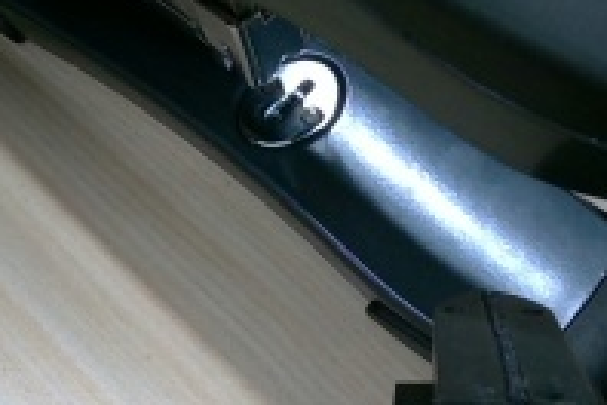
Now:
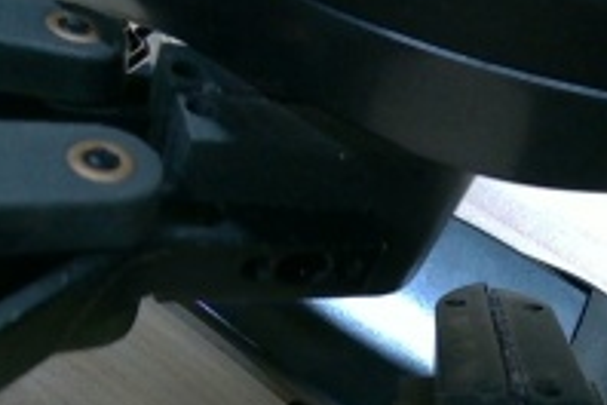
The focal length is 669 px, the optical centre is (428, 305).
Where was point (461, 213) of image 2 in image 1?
hidden
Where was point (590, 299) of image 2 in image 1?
out of view
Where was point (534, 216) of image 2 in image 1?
hidden
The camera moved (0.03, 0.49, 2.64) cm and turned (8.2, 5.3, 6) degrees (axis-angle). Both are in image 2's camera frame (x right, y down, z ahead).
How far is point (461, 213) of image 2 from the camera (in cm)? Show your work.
Same point in image 1: hidden, so can't triangulate
Depth by eye ≈ 15.2 cm
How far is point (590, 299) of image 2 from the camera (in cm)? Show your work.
Same point in image 1: out of view, so can't triangulate
Depth by eye ≈ 12.4 cm
